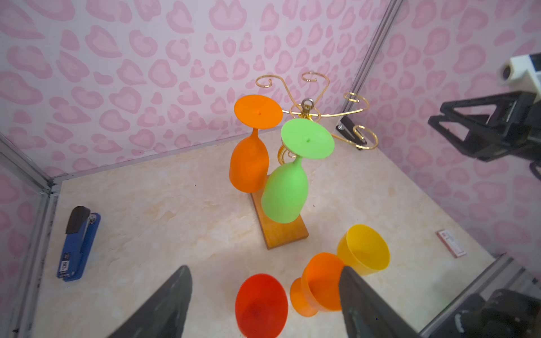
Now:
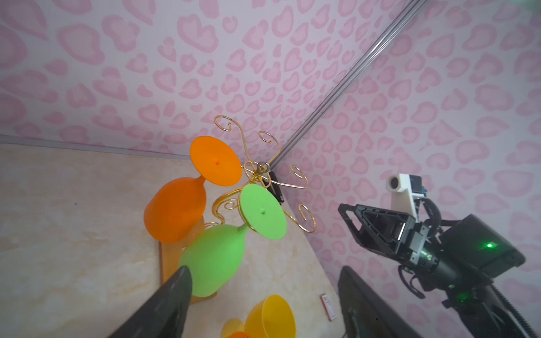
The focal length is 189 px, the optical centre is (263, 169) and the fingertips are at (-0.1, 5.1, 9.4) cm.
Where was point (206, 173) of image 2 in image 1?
[254, 124]
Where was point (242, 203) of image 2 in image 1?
[283, 137]
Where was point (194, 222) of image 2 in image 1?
[264, 172]
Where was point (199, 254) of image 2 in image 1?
[272, 193]
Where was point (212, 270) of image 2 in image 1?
[284, 202]
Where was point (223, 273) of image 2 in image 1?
[293, 202]
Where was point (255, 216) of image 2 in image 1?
[299, 144]
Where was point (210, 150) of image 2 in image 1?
[251, 105]
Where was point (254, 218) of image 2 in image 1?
[297, 146]
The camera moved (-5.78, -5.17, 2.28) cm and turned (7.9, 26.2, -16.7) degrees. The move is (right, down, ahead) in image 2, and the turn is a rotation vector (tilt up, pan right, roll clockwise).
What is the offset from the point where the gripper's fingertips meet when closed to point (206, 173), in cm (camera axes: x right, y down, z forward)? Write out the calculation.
Same point in image 1: (254, 124)
Lens distortion: small
With the camera's turn undone = (254, 124) rotated by (-7.9, -26.2, 16.7) degrees = (173, 133)
Disparity in y = 133 − 173 = -40 px
Pixels from centre = 133 − 169 = -36 px
Depth = (focal length × move down − pixels from centre × move ahead) / disparity = (189 × (-5.17) − (-36) × 2.28) / (-40) = (-977.13 − (-82.08)) / (-40) = -895.05 / (-40) = 22.4 cm
Right of the camera = (x − centre x) × depth / focal length = (206 − 263) × 22.4 / 189 = -6.8 cm
Down from the camera = (y − centre y) × depth / focal length = (173 − 169) × 22.4 / 189 = 0.5 cm
From the fingertips = (right, down, depth) − fingertips = (-6.8, 0.5, 22.4) − (-0.1, 5.1, 9.4) = (-6.7, -4.6, 13.0) cm
Between the fingers? no
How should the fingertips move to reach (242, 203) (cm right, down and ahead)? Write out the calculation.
Same point in image 1: (283, 137)
Lens distortion: small, but non-square pixels can throw off triangulation
Estimated depth ≈ 22.3 cm
Right of the camera ≈ -2.5 cm
Down from the camera ≈ 3.8 cm
From the fingertips = (right, down, depth) − fingertips = (-2.5, 3.8, 22.3) − (-0.1, 5.1, 9.4) = (-2.4, -1.3, 12.9) cm
Between the fingers? no
